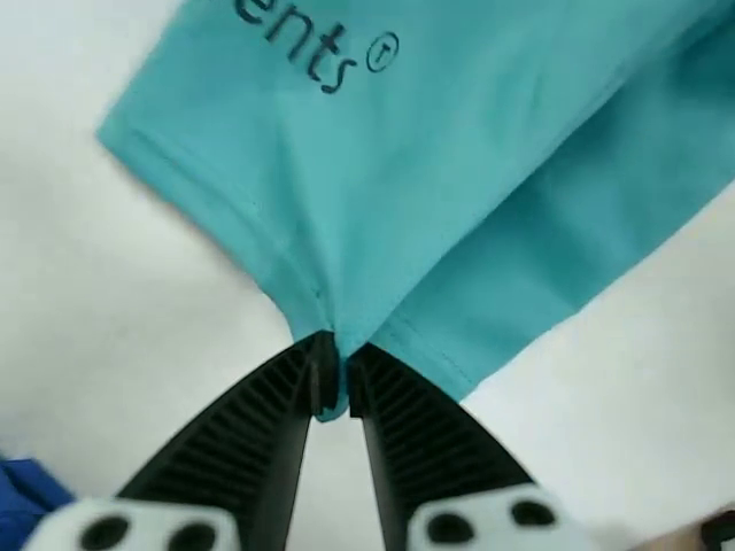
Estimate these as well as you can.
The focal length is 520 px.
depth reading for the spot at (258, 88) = 17.5 cm
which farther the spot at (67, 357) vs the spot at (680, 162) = the spot at (67, 357)
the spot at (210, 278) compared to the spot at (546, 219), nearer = the spot at (546, 219)
